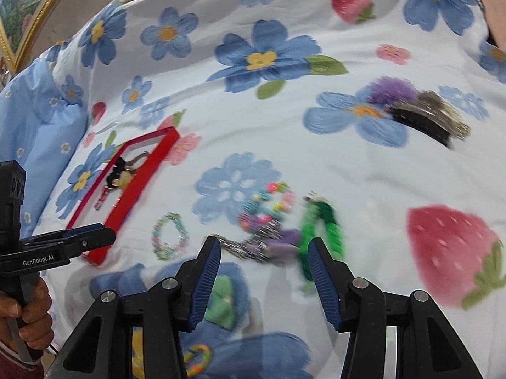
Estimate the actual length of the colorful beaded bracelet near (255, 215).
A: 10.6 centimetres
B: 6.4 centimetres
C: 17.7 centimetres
B

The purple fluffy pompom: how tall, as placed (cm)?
1.9 centimetres

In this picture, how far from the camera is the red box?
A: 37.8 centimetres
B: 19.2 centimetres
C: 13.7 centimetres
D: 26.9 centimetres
A

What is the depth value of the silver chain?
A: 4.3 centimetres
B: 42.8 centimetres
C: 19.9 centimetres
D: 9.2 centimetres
C

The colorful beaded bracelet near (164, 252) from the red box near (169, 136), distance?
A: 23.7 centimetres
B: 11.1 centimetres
A

